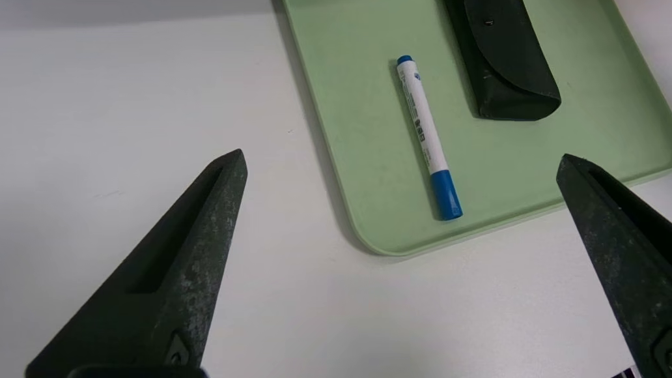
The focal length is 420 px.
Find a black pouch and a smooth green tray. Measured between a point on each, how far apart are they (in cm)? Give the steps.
Black pouch: pixel (508, 72), depth ~ 36.4 cm
Smooth green tray: pixel (364, 6), depth ~ 38.2 cm
Offset across the image ~ 14.1 cm
Depth offset = 38.2 - 36.4 = 1.8 cm
Distance = sqrt(offset across the image**2 + depth offset**2) = sqrt(14.1**2 + 1.8**2) = 14.2 cm
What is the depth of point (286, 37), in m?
0.351
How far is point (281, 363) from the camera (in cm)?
26.9
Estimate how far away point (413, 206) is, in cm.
33.0
